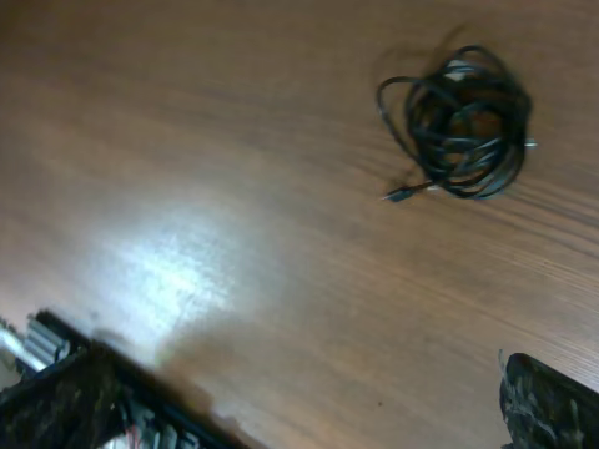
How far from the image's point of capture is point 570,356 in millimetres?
278

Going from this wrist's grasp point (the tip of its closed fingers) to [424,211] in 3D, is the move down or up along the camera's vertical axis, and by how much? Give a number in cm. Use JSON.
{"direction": "up", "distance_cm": 4.5}

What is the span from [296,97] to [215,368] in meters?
0.296

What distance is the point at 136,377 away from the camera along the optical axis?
51.0 cm

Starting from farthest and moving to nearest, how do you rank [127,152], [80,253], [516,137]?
[80,253] → [127,152] → [516,137]

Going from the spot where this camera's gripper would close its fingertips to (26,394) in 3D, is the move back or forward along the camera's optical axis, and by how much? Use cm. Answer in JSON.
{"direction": "back", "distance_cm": 2.5}

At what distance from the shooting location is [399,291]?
33.2 centimetres

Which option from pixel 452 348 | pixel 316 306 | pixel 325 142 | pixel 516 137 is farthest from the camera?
pixel 316 306

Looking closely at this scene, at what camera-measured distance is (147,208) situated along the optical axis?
0.462 m

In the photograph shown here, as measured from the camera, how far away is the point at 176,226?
1.455 ft

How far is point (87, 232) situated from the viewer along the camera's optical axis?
20.44 inches

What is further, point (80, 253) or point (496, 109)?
point (80, 253)

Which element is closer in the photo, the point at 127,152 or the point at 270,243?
the point at 270,243

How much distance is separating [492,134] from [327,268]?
0.566 feet

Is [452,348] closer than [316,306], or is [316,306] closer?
[452,348]

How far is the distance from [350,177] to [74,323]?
1.468 feet

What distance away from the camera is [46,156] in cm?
54.1

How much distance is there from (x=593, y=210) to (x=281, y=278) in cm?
25.4

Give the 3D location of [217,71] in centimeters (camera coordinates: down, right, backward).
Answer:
(-14.8, -7.9, -39.3)

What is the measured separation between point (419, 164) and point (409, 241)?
0.062 metres

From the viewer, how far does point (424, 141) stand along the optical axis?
29.9 cm

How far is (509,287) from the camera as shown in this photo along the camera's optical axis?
29.2 cm

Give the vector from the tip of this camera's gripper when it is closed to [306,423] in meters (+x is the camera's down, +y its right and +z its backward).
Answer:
(0.160, 0.004, -0.300)

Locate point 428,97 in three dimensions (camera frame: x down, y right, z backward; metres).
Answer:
(-0.093, 0.095, -0.295)

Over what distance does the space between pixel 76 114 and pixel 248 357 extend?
1.182ft

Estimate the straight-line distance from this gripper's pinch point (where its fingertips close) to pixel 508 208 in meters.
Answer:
0.246

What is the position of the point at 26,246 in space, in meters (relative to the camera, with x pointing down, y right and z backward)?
(0.031, -0.392, -0.590)
